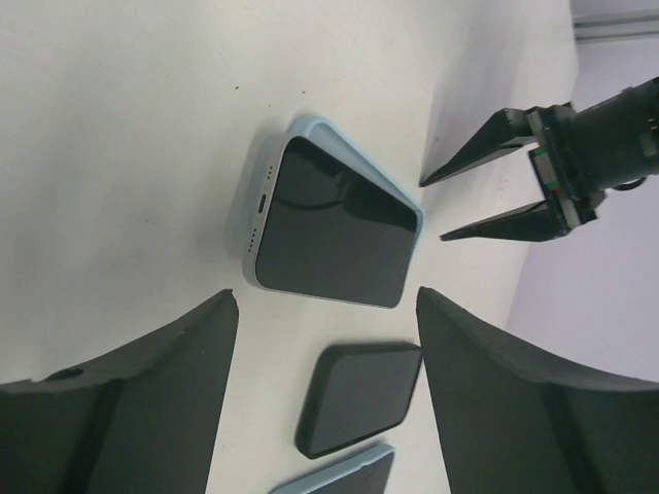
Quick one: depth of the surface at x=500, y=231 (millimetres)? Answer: 287
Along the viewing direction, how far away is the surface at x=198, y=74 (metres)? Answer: 0.154
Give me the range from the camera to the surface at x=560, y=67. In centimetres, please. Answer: 56.1
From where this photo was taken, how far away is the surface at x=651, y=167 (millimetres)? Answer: 247
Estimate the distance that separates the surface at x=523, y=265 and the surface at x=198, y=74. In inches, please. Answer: 25.7
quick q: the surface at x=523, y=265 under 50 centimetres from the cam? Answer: no
